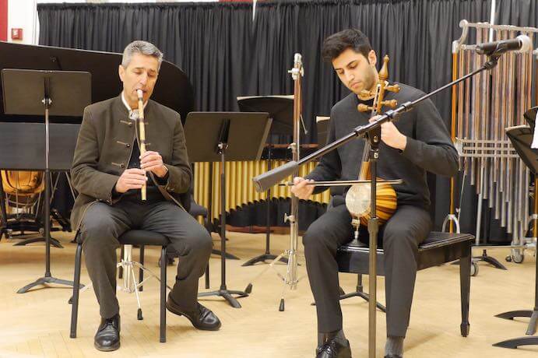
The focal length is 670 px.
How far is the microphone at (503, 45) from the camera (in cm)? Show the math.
Edges: (475, 48), (532, 42)
Physical size across the line of sight ≈ 22.8 cm
Size in the image = √((532 - 475)² + (48 - 42)²) = 57 px
Distance = focal length × physical size / size in the image = 670 × 22.8 / 57 = 268.0 cm
